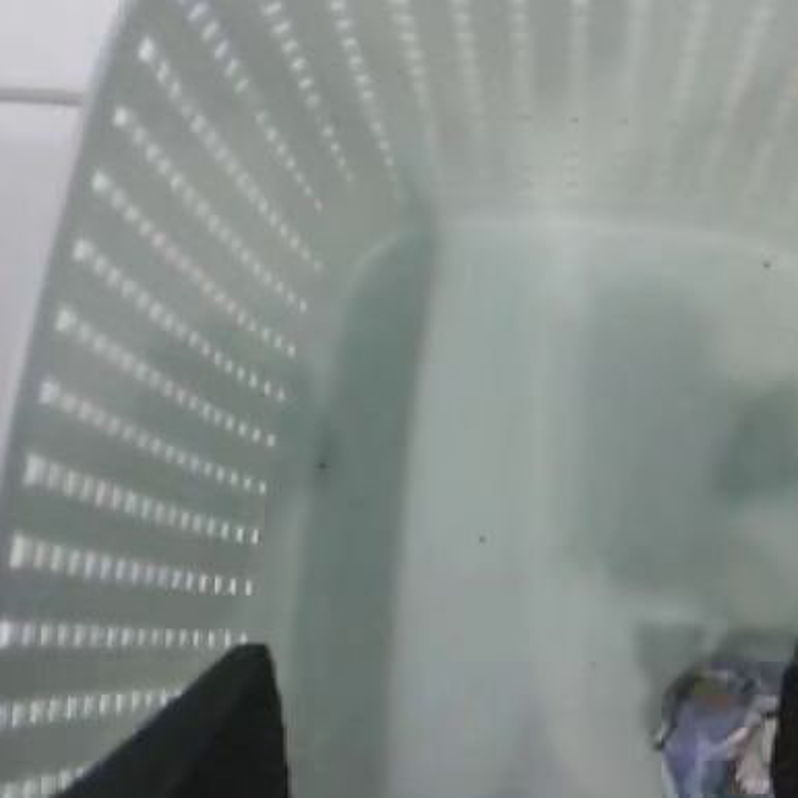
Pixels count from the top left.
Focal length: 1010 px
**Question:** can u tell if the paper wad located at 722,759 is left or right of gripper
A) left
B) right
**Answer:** B

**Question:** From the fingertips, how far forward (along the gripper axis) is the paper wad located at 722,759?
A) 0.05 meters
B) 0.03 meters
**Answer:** A

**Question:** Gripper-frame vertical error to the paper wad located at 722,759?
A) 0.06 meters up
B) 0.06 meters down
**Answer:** B

